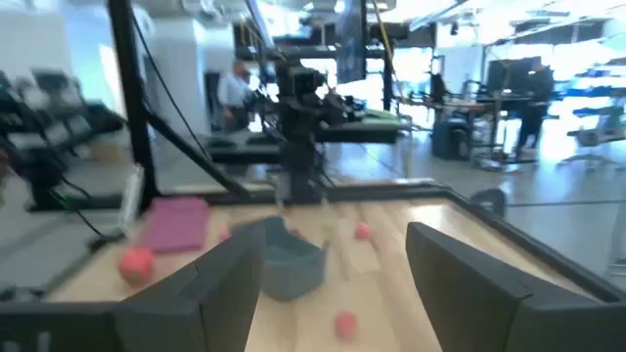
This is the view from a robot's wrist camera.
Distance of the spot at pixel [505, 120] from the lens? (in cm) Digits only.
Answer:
454
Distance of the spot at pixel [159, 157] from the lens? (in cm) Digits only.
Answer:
84
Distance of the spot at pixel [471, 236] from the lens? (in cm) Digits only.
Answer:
58
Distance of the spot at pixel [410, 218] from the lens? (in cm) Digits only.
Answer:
67
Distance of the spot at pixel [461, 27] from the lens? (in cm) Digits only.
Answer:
473
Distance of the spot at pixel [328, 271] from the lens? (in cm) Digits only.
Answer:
48
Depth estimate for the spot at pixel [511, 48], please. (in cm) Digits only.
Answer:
461
